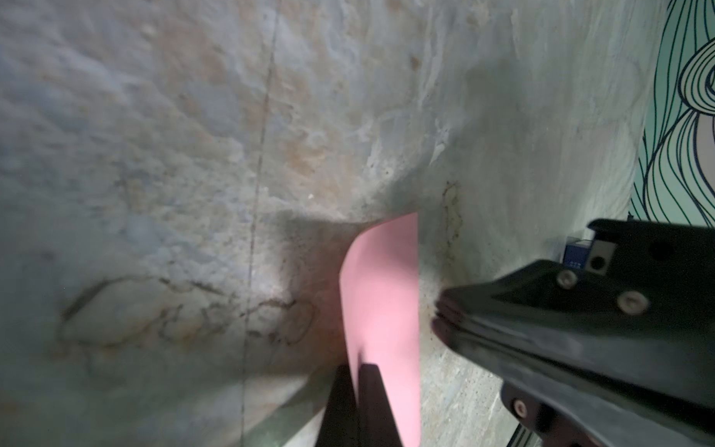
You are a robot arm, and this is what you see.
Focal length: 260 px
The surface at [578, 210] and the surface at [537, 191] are 12.4 centimeters apart.
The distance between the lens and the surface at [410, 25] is 9.1 centimeters.
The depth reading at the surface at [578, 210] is 26.5 centimeters.
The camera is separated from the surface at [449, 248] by 12.9 centimeters.
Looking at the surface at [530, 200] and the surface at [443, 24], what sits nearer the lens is the surface at [443, 24].
